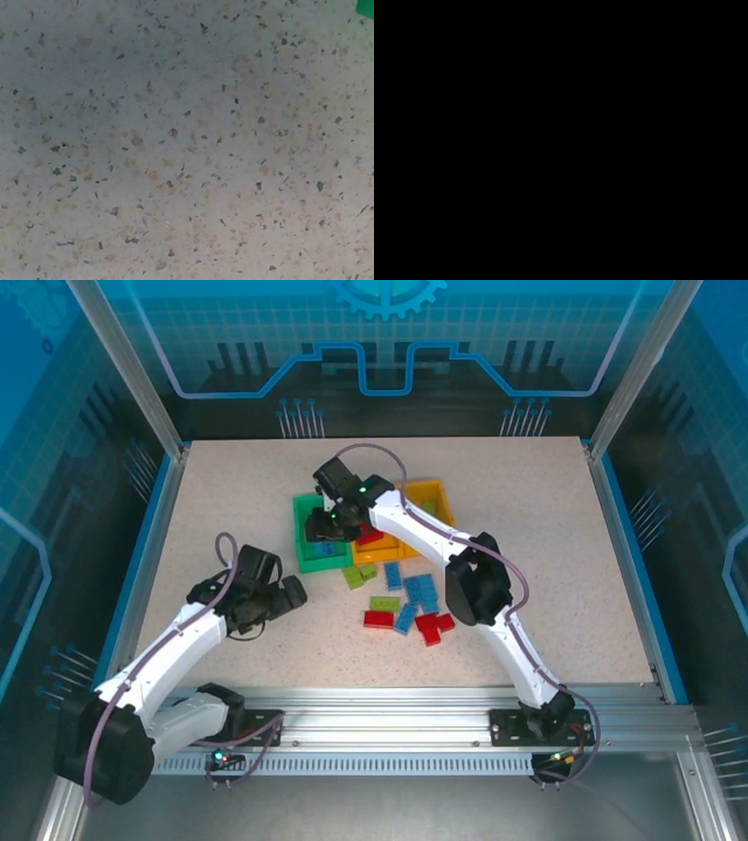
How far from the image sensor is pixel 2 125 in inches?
5.86

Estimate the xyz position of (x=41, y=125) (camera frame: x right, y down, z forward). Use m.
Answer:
(-0.051, -0.005, 0.152)

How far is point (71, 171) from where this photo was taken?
6.09 inches

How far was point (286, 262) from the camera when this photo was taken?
0.18 meters

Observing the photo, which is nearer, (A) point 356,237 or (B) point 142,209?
(B) point 142,209

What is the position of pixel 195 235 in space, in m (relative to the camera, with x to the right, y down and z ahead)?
(0.003, 0.038, 0.167)

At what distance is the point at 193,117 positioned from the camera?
0.17 m

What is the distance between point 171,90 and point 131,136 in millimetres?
23

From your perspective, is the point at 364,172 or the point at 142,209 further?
the point at 364,172

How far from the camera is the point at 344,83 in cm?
18.0

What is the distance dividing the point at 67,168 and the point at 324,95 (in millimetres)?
106

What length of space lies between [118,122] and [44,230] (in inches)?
1.86

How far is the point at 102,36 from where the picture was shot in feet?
0.51

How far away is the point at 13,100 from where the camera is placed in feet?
0.49

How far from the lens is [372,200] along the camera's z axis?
0.609 ft

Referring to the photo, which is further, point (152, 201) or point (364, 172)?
point (364, 172)

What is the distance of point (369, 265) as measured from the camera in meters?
0.19

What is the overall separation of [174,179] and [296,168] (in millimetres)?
52

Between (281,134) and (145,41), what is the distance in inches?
2.55

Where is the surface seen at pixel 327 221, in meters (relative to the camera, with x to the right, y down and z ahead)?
(0.060, 0.035, 0.181)

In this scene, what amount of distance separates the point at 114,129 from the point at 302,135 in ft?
0.25
